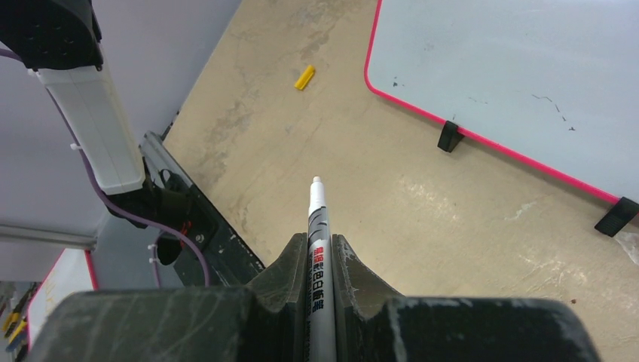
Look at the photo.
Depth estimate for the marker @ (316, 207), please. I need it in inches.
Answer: 6.2 in
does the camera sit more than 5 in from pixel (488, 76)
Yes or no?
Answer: yes
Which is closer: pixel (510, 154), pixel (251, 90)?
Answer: pixel (510, 154)
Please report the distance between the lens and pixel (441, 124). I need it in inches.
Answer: 13.4 in
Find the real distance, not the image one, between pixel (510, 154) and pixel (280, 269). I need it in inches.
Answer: 10.5 in
